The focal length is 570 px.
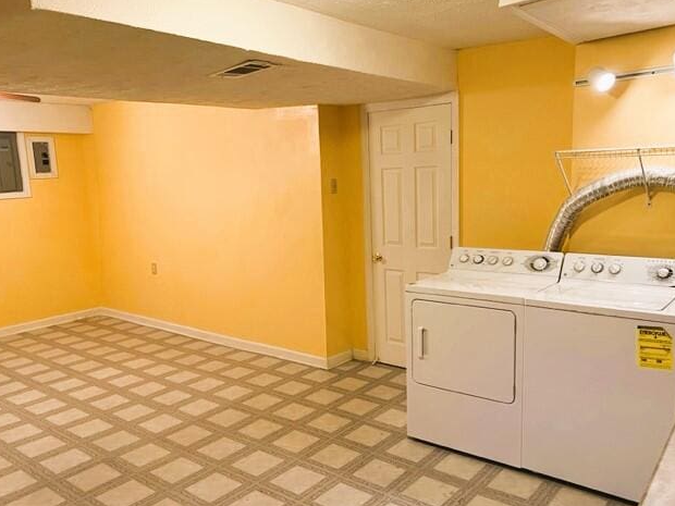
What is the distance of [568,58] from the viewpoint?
132 inches

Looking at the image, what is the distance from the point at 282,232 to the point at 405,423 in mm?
1903

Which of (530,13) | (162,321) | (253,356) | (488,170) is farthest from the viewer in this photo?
(162,321)

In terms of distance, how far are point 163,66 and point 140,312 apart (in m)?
4.08

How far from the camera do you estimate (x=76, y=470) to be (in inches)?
122

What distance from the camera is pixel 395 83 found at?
3.40m

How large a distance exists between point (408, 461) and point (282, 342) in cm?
198

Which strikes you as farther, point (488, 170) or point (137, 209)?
point (137, 209)

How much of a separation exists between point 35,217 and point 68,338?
4.60ft

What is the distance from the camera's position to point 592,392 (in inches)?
102

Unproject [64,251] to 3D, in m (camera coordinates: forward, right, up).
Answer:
(6.35, -3.06, 0.01)

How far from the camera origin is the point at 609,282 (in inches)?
114

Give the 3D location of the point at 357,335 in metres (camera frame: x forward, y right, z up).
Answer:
(4.70, 0.17, -0.69)

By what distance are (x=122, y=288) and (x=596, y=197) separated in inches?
200

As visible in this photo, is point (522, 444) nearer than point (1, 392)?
Yes

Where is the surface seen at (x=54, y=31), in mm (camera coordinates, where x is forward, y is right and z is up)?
(1945, -968, 761)

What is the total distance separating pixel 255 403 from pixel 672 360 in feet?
8.39

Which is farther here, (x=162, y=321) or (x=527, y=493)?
(x=162, y=321)

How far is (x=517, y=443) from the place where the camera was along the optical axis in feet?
9.38

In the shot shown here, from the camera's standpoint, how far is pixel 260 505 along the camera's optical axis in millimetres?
2690

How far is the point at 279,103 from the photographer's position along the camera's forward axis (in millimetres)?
4111

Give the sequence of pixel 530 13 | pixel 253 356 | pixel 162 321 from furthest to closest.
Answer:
1. pixel 162 321
2. pixel 253 356
3. pixel 530 13

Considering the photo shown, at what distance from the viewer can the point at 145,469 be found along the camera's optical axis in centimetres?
308
